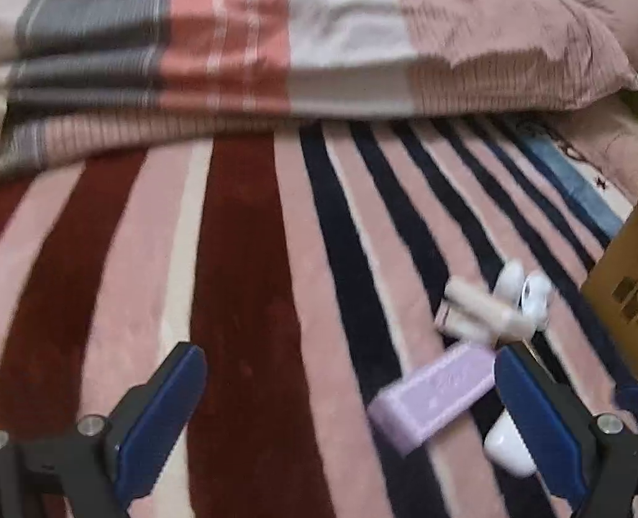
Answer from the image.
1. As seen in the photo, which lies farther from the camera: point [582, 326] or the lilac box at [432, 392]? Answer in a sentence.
Out of point [582, 326] and the lilac box at [432, 392], the one further from the camera is point [582, 326].
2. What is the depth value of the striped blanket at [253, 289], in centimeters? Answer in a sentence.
The range from the camera to the striped blanket at [253, 289] is 28.3 centimeters.
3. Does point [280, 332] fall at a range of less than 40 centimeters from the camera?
yes
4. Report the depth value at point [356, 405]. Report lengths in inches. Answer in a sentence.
The range from the camera to point [356, 405] is 8.9 inches.
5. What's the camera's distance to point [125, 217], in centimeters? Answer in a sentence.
The range from the camera to point [125, 217] is 31.9 centimeters.
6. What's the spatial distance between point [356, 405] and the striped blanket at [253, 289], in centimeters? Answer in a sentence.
The actual distance between point [356, 405] and the striped blanket at [253, 289] is close to 11.4 centimeters.
